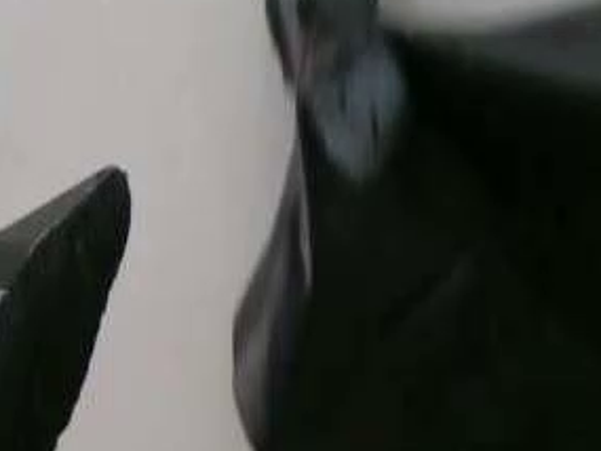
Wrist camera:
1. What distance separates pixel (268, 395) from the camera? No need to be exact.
433 mm.
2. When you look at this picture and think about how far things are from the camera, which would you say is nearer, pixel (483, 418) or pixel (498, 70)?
Pixel (498, 70).
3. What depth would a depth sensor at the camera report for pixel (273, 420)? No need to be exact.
434 mm.
